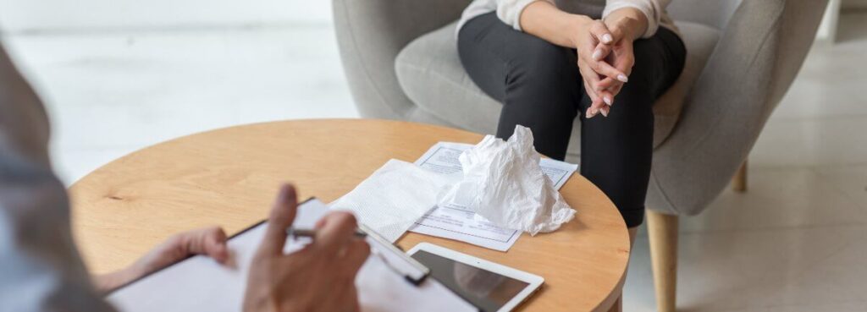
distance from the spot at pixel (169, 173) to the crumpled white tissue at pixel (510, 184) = 0.54 metres
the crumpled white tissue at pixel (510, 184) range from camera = 1.98 metres
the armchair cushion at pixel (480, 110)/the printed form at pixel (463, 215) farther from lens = the armchair cushion
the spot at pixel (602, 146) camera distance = 2.27 metres
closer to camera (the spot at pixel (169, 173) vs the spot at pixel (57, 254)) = the spot at pixel (57, 254)
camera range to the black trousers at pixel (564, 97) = 2.34 metres
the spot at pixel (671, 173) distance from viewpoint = 2.55 metres
